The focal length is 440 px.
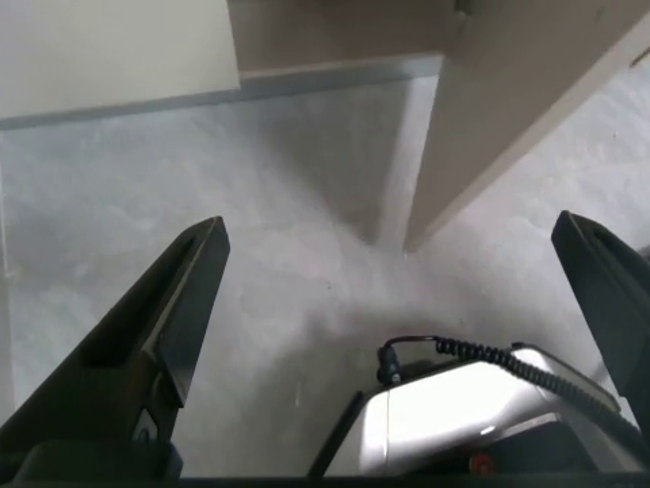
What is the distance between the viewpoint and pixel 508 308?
32.49 inches

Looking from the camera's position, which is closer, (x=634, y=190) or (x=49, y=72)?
(x=49, y=72)

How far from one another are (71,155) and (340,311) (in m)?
0.520

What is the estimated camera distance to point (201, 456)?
719 mm

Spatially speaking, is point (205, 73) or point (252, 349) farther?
point (252, 349)

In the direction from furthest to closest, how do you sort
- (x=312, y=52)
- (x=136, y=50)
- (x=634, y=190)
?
(x=634, y=190), (x=312, y=52), (x=136, y=50)

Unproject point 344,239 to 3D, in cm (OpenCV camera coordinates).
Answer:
(3.7, -0.9, 80.7)

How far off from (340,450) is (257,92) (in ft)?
1.966

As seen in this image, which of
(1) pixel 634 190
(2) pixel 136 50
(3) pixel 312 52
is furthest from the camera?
(1) pixel 634 190

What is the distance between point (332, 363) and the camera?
769 mm

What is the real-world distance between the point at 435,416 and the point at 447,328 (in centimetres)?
28.8

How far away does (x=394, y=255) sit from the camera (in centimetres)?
81.3

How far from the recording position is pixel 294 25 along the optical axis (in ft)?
2.427

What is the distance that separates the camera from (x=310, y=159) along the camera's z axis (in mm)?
816

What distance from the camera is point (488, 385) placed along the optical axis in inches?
21.02

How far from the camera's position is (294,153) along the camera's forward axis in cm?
81.4

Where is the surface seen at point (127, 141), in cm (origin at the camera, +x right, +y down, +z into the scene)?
(-33.3, -17.4, 78.5)

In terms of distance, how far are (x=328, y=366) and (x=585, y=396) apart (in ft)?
1.309

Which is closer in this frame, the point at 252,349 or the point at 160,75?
the point at 160,75

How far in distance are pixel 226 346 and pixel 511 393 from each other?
45.3cm

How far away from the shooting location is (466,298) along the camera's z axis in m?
0.818

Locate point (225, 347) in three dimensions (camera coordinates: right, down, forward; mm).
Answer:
(-165, 173, 756)

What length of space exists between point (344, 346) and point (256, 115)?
17.36 inches
